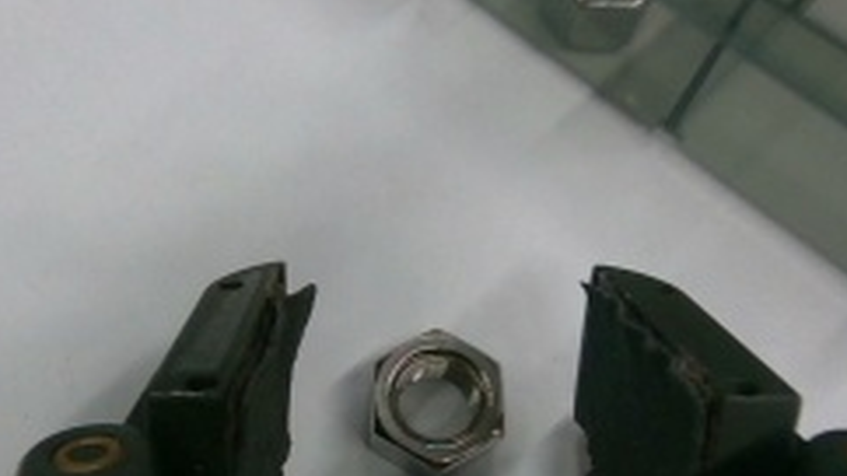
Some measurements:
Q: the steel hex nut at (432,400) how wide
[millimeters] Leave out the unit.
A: 21
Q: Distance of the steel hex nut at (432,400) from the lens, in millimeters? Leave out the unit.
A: 130
